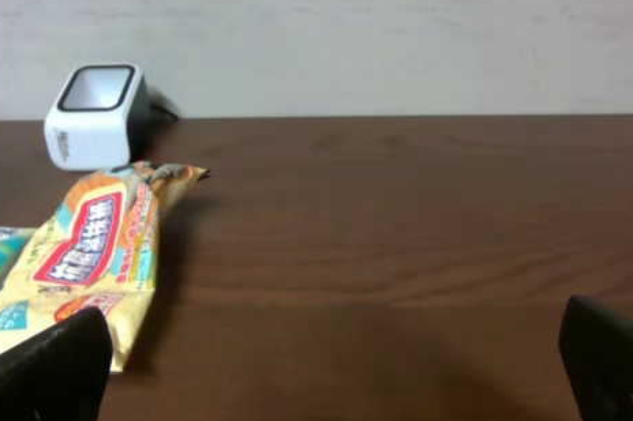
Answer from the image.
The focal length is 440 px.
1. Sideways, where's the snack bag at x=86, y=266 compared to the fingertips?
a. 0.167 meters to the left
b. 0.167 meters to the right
a. 0.167 meters to the left
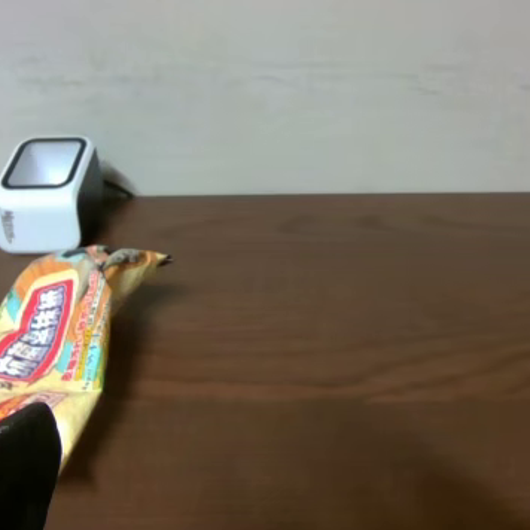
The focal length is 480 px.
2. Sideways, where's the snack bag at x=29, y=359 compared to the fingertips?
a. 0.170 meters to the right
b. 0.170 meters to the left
b. 0.170 meters to the left
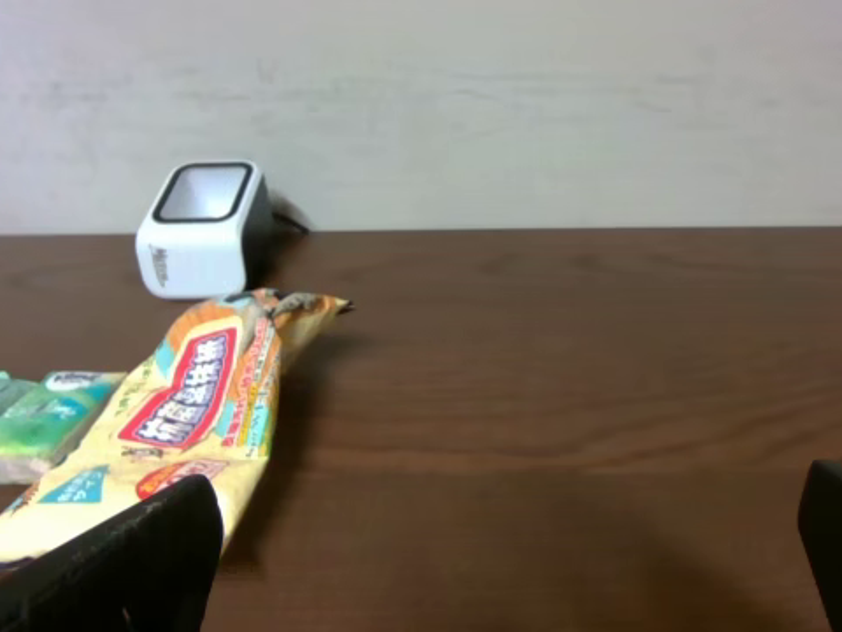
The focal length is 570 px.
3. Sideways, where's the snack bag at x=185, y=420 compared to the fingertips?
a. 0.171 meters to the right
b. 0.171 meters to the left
b. 0.171 meters to the left
